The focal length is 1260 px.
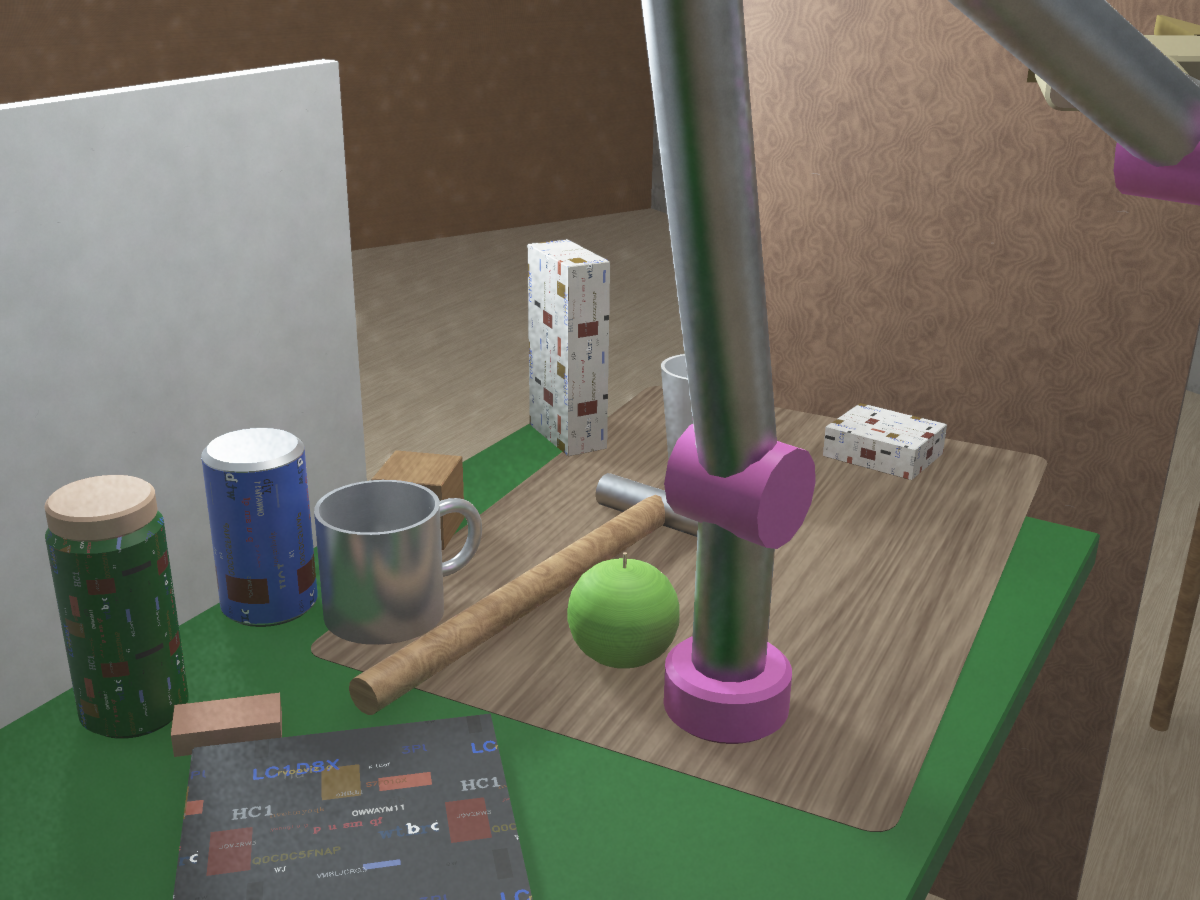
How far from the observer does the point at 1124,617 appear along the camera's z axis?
1.387m

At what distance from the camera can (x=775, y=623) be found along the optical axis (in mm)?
867

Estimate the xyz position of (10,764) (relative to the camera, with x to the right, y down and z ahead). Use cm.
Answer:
(-33.6, 17.9, 71.9)

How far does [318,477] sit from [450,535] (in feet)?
1.418

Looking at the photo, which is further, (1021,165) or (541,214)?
(541,214)

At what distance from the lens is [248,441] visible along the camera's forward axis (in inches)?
33.02

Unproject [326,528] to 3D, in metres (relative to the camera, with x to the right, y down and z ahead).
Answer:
(-0.176, 0.051, 0.814)

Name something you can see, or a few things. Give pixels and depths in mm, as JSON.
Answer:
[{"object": "block", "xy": [225, 722], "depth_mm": 733}, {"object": "hammer", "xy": [520, 593], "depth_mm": 855}]

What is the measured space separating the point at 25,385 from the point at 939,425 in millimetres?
773

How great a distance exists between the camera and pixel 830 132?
137.2cm

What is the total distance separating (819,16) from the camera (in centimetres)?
133.5

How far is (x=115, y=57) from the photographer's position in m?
3.909

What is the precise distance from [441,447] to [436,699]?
7.221ft

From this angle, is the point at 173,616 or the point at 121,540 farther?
the point at 173,616

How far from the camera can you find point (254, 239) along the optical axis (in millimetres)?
1203

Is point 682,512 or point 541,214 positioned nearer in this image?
point 682,512

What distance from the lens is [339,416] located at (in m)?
1.366

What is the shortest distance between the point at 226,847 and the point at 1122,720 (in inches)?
67.78
